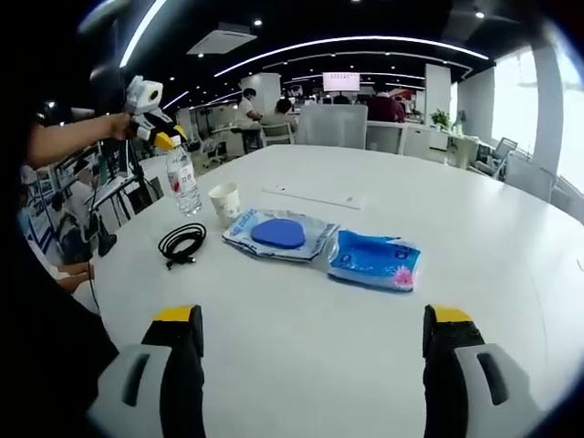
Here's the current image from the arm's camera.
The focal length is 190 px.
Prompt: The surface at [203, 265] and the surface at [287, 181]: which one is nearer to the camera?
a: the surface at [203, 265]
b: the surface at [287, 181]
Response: a

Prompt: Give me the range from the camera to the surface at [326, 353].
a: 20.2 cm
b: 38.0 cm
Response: a

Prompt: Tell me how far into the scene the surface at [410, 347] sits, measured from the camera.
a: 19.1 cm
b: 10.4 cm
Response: a

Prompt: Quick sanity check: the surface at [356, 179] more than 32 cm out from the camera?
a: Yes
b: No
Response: a

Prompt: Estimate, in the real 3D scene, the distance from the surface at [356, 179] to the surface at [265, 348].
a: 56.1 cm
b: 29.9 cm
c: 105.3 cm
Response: a

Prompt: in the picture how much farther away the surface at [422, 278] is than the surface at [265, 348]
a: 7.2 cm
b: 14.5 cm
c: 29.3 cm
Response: a

